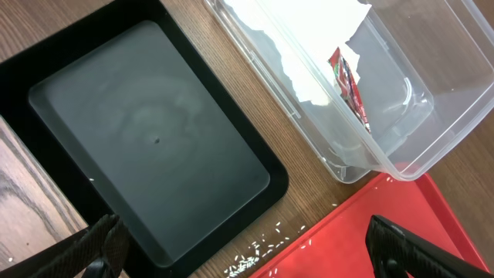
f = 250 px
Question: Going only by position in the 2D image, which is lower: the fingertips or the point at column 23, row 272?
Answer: The point at column 23, row 272 is lower in the 2D image.

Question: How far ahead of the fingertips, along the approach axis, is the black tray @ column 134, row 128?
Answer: 191 millimeters.

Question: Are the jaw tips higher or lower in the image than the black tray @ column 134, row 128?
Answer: In the image, the jaw tips appear lower than the black tray @ column 134, row 128.

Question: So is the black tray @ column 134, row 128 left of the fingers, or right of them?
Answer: My answer: left.

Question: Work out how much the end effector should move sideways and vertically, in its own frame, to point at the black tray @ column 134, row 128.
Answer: Shift 129 millimeters to the left and 42 millimeters down.

